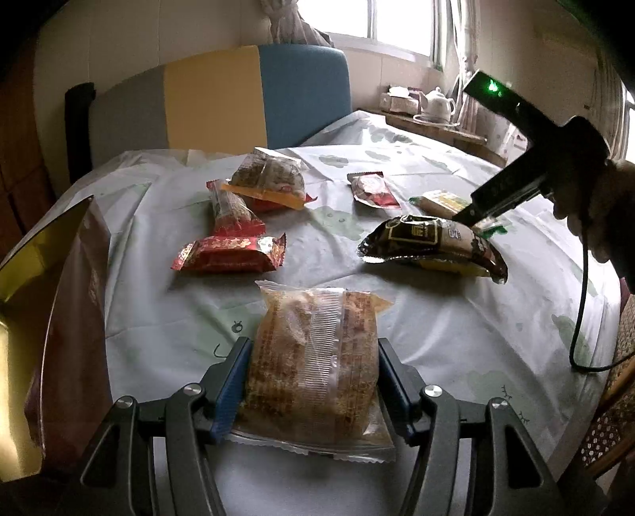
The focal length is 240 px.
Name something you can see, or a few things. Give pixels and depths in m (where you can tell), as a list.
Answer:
- pastry bag (314, 357): 0.100 m
- gold box (24, 318)

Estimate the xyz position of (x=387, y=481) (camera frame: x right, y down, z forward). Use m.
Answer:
(0.033, 0.087, 0.074)

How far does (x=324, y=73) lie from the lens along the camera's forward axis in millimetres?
734

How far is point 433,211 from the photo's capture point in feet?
0.780

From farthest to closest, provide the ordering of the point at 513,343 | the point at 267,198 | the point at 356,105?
the point at 356,105 → the point at 267,198 → the point at 513,343

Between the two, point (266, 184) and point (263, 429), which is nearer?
point (263, 429)

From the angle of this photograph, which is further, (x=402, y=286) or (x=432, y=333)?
(x=402, y=286)

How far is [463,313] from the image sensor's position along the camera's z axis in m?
0.142

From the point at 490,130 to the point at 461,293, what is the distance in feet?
5.787

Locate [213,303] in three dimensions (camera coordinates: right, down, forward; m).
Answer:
(-0.062, 0.016, 0.145)

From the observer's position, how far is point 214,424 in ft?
0.206

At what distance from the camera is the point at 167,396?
0.097 m

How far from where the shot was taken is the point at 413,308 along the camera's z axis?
0.479ft

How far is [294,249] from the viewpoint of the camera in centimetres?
19.0

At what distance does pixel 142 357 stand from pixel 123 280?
84 millimetres

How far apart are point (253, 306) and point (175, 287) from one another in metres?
0.062

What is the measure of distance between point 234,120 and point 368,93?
0.822 metres

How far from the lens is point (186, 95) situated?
2.042ft
